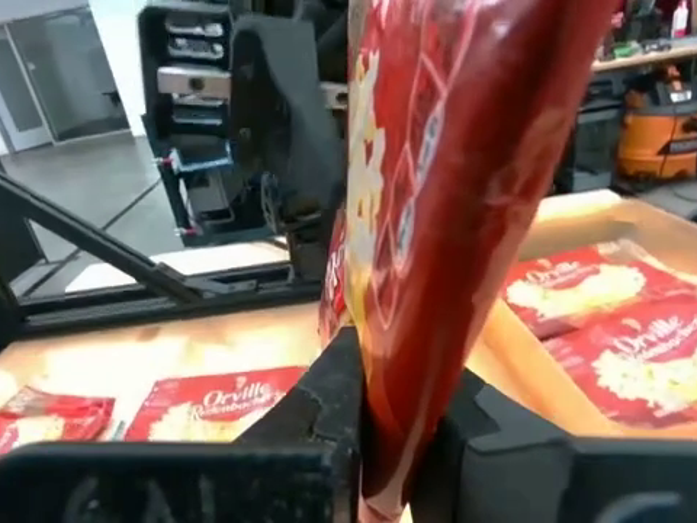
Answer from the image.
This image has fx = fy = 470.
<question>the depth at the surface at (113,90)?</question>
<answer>4.752 m</answer>
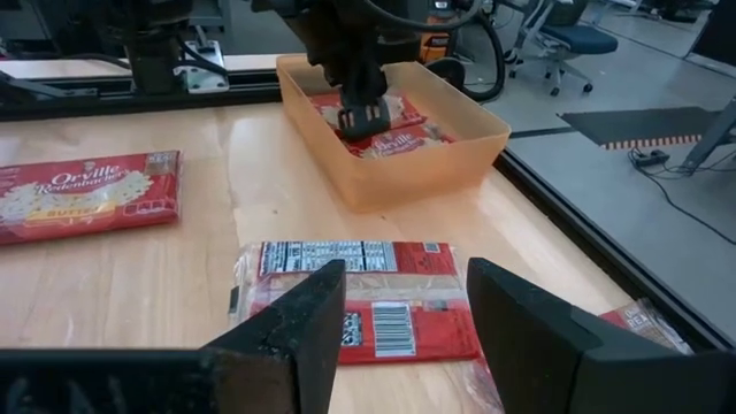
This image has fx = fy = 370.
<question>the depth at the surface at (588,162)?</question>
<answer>2.147 m</answer>
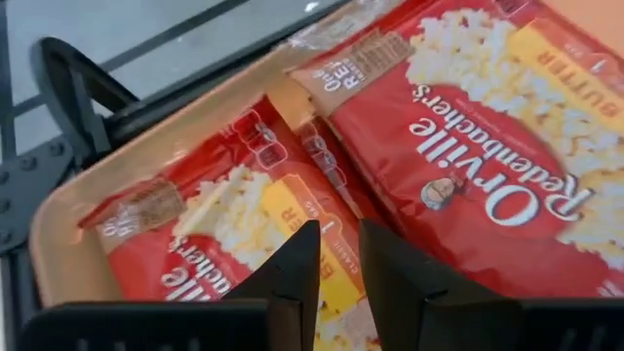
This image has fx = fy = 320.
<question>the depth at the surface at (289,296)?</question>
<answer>0.057 m</answer>
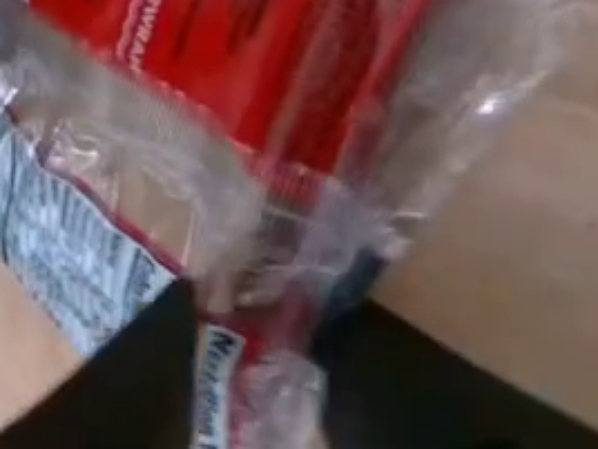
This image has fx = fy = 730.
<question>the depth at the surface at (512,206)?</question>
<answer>0.091 m</answer>
